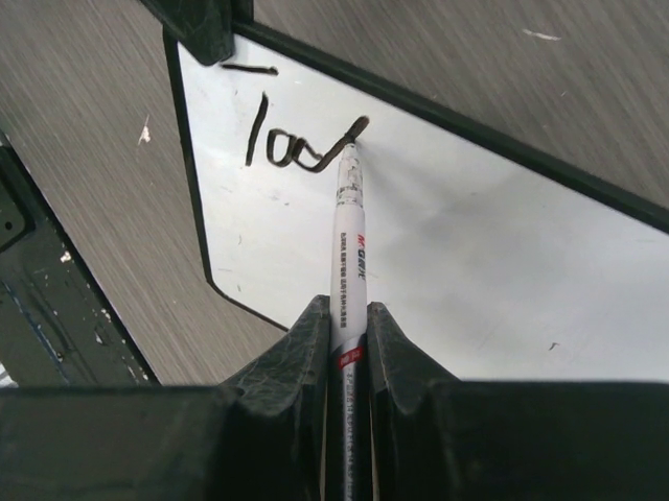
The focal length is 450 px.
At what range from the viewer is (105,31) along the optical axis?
35.5cm

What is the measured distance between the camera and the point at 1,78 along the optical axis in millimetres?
373

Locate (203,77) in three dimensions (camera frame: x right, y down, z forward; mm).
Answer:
(-49, -65, 174)

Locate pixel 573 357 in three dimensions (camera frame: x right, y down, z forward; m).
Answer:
(0.114, 0.051, 0.208)

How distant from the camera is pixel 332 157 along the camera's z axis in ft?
0.57

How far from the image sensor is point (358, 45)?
1.052 feet

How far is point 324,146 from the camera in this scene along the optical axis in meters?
0.17

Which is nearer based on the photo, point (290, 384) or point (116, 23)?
point (290, 384)

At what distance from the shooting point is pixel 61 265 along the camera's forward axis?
1.218 ft

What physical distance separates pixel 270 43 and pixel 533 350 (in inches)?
7.01

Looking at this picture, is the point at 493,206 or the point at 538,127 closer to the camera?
the point at 493,206

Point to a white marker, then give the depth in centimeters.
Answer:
[347, 240], 13.4 centimeters

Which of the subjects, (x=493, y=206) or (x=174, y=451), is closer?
(x=174, y=451)

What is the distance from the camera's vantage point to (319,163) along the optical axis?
0.592 feet

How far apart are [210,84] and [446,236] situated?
0.358 ft

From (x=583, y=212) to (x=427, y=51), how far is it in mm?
207

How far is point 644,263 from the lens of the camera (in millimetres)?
155

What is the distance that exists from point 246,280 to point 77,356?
0.599 ft

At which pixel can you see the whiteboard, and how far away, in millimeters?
(547, 262), 171 millimeters
